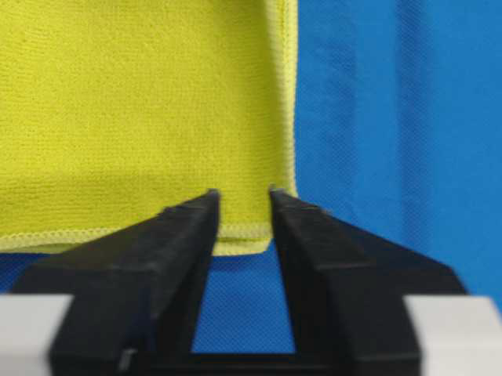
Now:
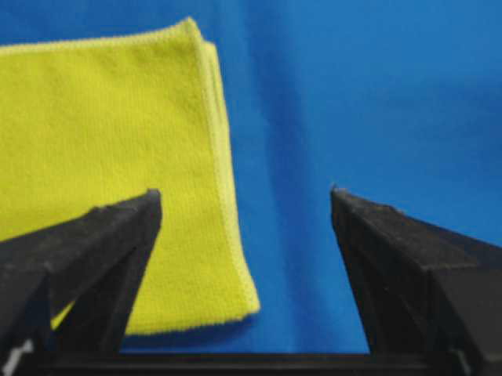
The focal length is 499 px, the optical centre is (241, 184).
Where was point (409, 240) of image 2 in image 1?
on the gripper
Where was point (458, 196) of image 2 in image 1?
out of view
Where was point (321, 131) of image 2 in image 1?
out of view
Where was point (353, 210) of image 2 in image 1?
on the gripper
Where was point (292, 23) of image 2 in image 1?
out of view
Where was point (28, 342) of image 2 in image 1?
on the gripper
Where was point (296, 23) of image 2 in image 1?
out of view
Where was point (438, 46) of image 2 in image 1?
out of view
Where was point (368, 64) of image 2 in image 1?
out of view
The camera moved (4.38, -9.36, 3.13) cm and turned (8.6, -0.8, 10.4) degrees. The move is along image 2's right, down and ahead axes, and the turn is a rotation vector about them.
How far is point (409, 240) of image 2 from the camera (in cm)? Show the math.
Match in image 1: it moves with the camera, so can't triangulate
Depth by eye ≈ 11.0 cm
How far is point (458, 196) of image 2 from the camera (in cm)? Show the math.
Match in image 1: out of view, so can't triangulate
Depth by eye ≈ 19.9 cm
